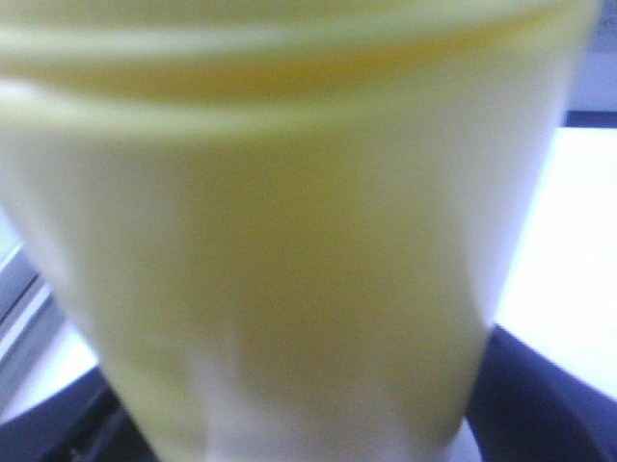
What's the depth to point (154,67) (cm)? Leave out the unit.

16.0

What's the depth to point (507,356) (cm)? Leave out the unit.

8.9

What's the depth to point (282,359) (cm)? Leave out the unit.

10.4

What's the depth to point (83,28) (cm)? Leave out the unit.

18.5

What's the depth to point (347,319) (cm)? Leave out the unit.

10.9

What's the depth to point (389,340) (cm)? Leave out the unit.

11.3

